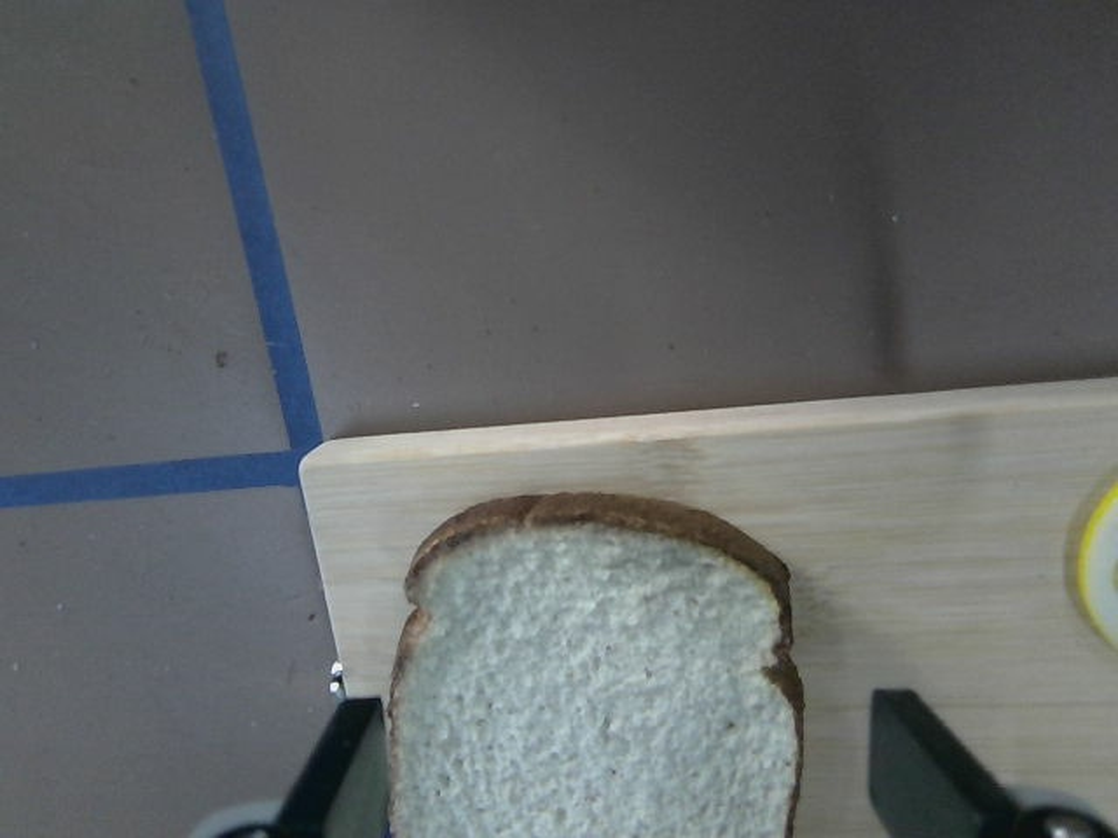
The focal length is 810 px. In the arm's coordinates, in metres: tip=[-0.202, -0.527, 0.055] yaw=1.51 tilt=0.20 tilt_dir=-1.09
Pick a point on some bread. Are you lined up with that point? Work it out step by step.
Bread: pixel (596, 681)
Spot straight below the gripper: (634, 646)
Gap right in the image: about -0.009 m
Gap up in the image: about -0.010 m
Image right, in the arm's axes = (cos(yaw), sin(yaw)) = (cos(1.51), sin(1.51)) = (0.061, 0.998)
Image up, in the arm's axes = (-sin(yaw), cos(yaw)) = (-0.998, 0.061)
Move = gap right * image right + gap up * image up = -0.009 * (0.061, 0.998) + (-0.010) * (-0.998, 0.061) = (0.009, -0.010) m
Goal = tip + move = (-0.202, -0.527) + (0.009, -0.010) = (-0.193, -0.537) m
Length of the move = sqrt(0.009^2 + (-0.010)^2) = 0.013 m
Lined up (within 0.02 m)? 0.013 < 0.02, so yes
